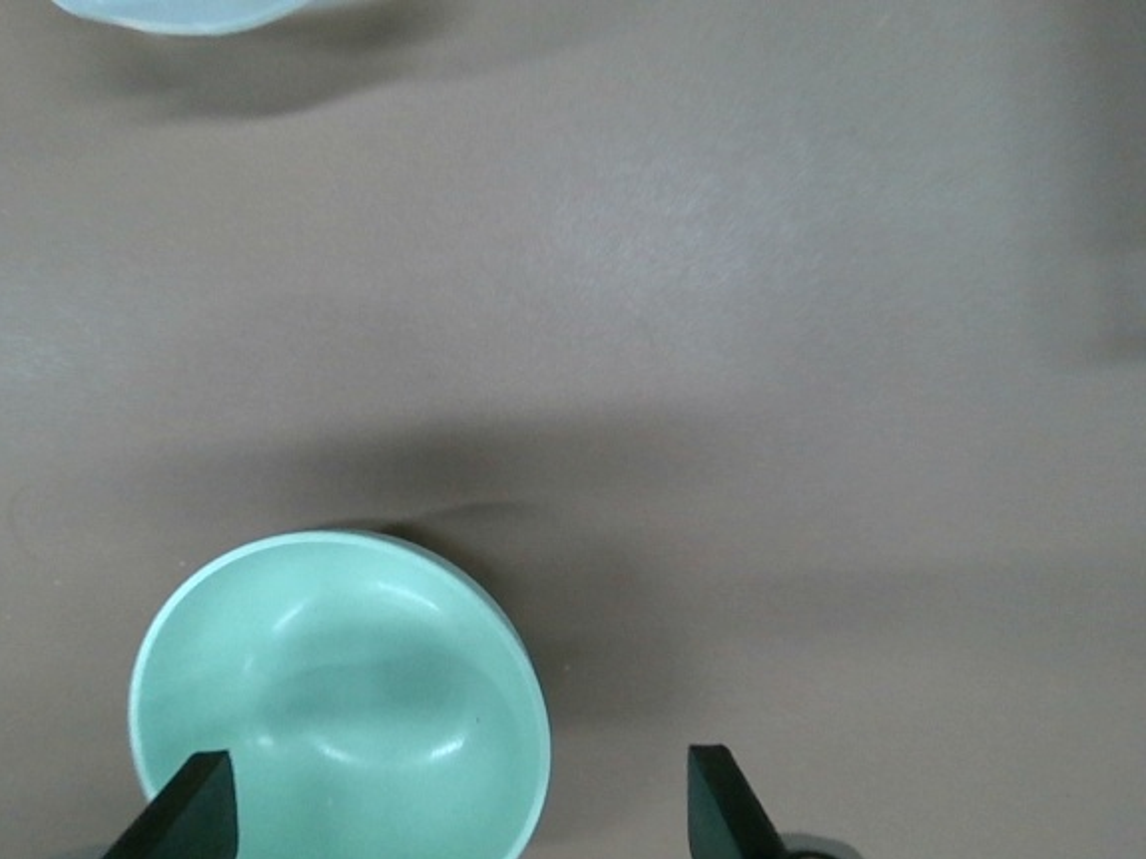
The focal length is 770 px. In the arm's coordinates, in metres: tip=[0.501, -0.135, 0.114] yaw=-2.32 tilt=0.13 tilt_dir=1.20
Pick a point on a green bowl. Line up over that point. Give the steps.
Green bowl: at (363, 686)
Where the gripper would land: (500, 646)
Error right in the picture ≈ -0.056 m
Error up in the picture ≈ -0.033 m
Picture right, in the arm's axes = (cos(yaw), sin(yaw)) = (cos(-2.32), sin(-2.32)) = (-0.681, -0.732)
Picture up, in the arm's axes = (-sin(yaw), cos(yaw)) = (0.732, -0.681)
Move = error right × picture right + error up × picture up = -0.056 × (-0.681, -0.732) + (-0.033) × (0.732, -0.681) = (0.014, 0.063) m
Goal = tip + move = (0.501, -0.135) + (0.014, 0.063) = (0.515, -0.072) m
Length of the move = √(0.014² + 0.063²) = 0.065 m
Lined up before moving (within 0.02 m)? 0.065 ≥ 0.02, so no
